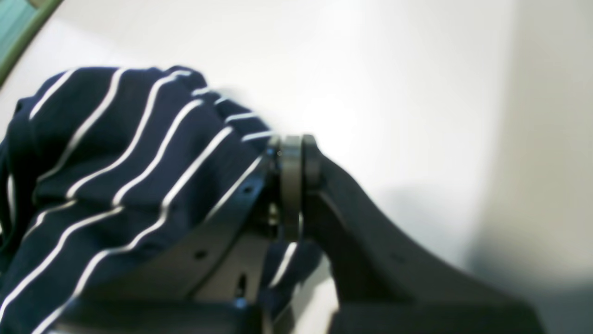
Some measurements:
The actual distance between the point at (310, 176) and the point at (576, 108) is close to 19.4cm.
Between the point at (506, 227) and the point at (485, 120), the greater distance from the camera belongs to the point at (485, 120).
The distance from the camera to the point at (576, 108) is 16.1cm.
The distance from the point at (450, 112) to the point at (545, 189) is 7.4cm.
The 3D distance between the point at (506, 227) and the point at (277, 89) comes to 19.7cm.
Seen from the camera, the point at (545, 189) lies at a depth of 15.1cm.
